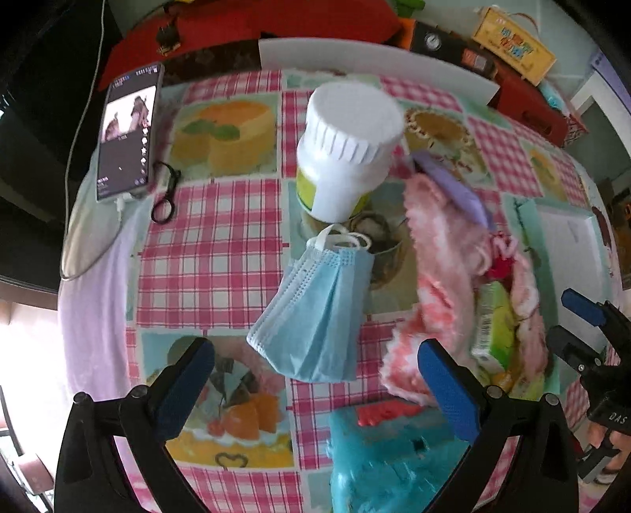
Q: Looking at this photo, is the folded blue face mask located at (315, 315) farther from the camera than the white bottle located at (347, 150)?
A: yes
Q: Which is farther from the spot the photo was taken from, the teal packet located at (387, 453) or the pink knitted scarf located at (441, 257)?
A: the pink knitted scarf
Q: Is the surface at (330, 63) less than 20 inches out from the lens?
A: yes
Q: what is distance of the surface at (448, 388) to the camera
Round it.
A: 3 inches
